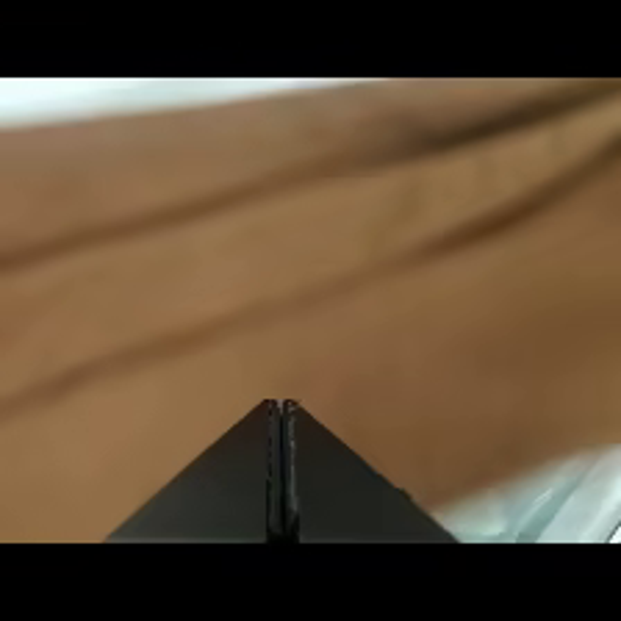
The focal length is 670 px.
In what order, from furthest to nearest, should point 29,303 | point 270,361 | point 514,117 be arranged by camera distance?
point 514,117, point 270,361, point 29,303

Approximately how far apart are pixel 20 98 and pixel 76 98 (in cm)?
1.9

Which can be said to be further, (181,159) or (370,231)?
(370,231)

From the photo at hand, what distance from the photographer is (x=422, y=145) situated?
0.32 m

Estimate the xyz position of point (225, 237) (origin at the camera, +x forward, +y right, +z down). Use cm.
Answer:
(26.7, -2.5, -3.4)

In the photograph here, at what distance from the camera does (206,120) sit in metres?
0.26

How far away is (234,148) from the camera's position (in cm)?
26.7

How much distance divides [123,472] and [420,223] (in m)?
0.18

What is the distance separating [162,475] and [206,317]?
6.3cm

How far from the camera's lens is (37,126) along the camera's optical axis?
225mm

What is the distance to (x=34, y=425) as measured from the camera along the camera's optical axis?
0.23 meters

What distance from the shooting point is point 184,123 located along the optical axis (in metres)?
0.25

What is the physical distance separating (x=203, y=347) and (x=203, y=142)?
0.263 ft

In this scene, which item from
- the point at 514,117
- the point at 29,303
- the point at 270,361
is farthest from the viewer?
the point at 514,117

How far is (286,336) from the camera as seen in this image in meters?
0.28

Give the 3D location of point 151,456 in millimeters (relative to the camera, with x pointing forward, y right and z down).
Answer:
(252, -52, 51)

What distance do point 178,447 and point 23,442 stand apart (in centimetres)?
5.8

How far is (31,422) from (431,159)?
0.716ft

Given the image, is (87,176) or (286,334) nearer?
(87,176)

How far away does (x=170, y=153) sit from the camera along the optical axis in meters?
0.25

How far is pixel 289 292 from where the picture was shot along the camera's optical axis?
0.28 m

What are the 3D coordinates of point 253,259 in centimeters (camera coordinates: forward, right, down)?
(27.4, -1.5, -2.6)

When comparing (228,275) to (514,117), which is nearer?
(228,275)
